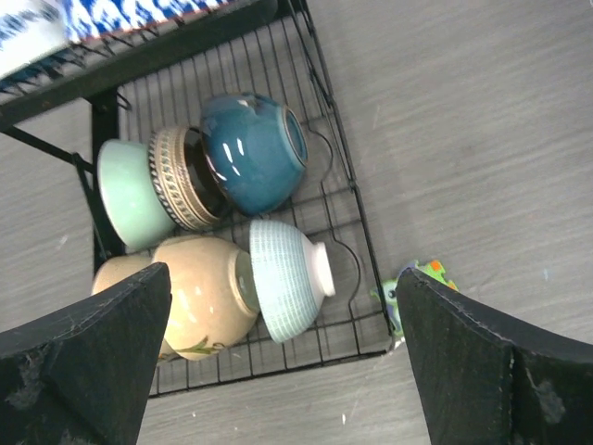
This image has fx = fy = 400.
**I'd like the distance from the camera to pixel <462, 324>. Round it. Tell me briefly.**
Somewhere near 9 cm.

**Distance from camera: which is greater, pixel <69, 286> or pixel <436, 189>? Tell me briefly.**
Pixel <69, 286> is the farther one.

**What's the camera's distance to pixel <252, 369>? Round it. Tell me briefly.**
It's 41 cm away.

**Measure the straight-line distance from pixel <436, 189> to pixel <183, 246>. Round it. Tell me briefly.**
About 25 cm apart.

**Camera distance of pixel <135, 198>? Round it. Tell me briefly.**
Around 38 cm.

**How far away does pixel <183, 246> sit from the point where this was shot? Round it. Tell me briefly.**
Roughly 35 cm.

